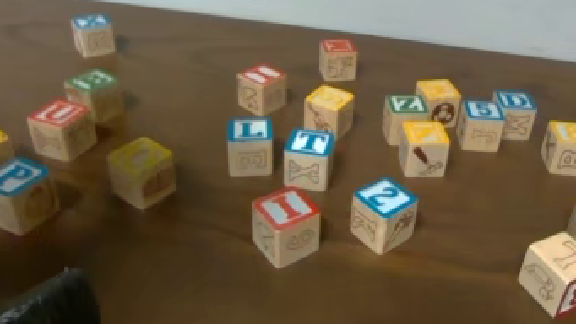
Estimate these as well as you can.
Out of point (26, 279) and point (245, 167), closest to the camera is point (26, 279).
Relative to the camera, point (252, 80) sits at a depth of 451 millimeters.
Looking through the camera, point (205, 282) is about 322 millimeters away.
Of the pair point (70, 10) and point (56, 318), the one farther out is point (70, 10).
